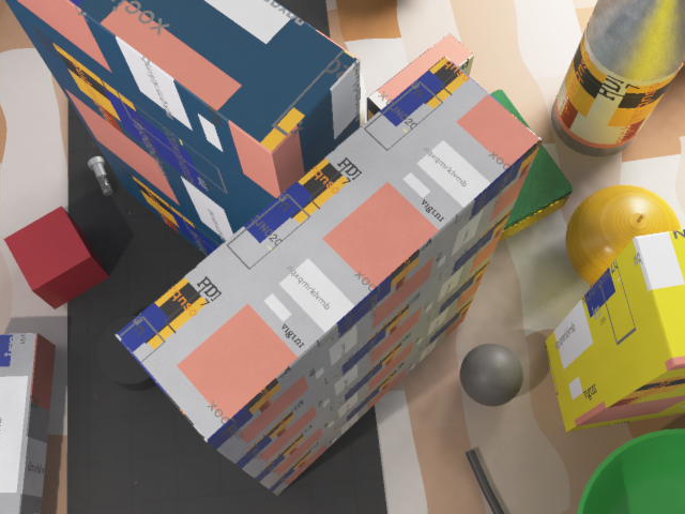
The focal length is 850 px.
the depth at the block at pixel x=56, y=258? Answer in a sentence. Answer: The camera sees the block at pixel x=56, y=258 at a depth of 58.8 centimetres.
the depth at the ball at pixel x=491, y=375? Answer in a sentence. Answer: The camera sees the ball at pixel x=491, y=375 at a depth of 56.1 centimetres.
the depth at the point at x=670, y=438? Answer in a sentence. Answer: The camera sees the point at x=670, y=438 at a depth of 54.4 centimetres.
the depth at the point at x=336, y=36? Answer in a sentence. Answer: The camera sees the point at x=336, y=36 at a depth of 70.0 centimetres.
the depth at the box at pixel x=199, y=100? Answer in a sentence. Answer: The camera sees the box at pixel x=199, y=100 at a depth of 33.6 centimetres.
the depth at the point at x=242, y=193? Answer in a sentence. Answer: The camera sees the point at x=242, y=193 at a depth of 40.8 centimetres.
